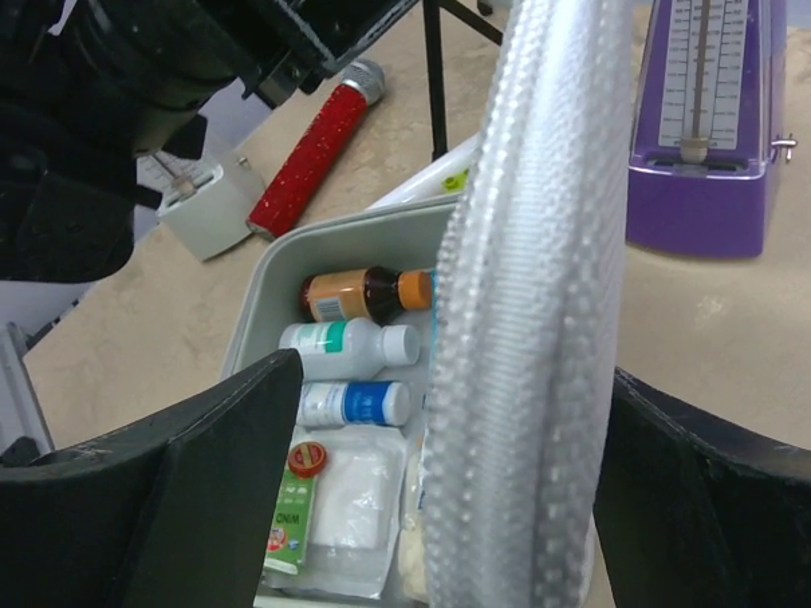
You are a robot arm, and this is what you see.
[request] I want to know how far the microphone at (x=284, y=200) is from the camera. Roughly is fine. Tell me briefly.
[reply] The depth is 52 cm.
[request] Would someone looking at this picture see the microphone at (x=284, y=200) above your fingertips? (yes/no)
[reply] Yes.
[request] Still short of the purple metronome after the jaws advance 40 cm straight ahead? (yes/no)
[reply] No.
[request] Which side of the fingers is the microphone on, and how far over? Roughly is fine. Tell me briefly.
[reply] Around 15 cm left.
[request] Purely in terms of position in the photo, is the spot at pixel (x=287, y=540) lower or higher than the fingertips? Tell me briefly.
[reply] The spot at pixel (x=287, y=540) is lower in the photo.
